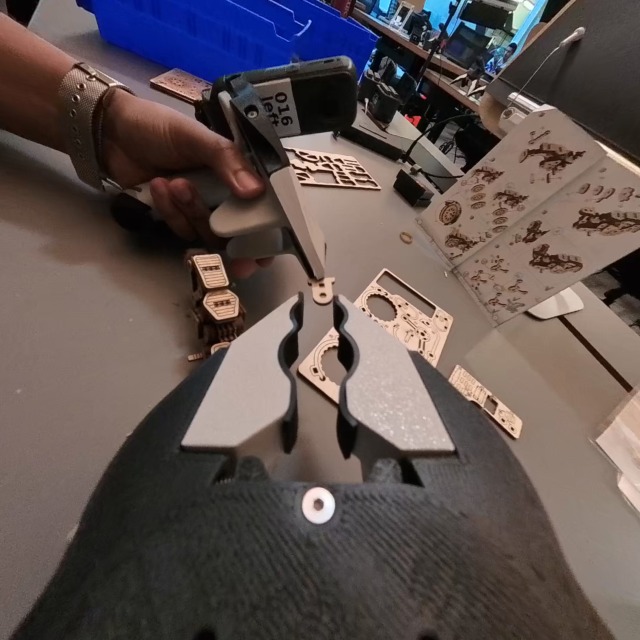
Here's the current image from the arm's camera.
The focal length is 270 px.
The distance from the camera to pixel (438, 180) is 20.8 inches.
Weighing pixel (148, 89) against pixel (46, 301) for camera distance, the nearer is pixel (46, 301).
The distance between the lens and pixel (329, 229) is 12.1 inches.
